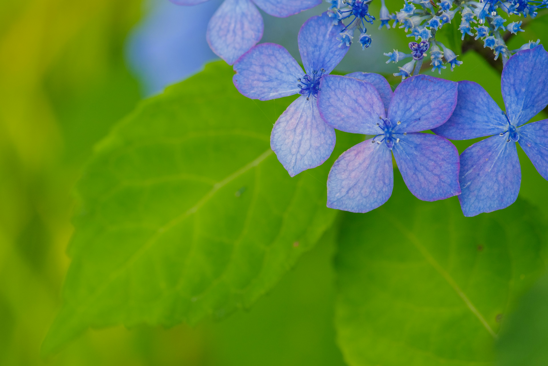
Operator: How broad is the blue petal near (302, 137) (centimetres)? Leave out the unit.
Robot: 1.2
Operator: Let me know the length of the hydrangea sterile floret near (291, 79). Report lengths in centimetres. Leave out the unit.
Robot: 2.9
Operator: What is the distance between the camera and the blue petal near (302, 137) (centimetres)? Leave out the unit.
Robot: 11.4
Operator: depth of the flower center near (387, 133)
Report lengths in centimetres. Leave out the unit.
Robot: 11.2
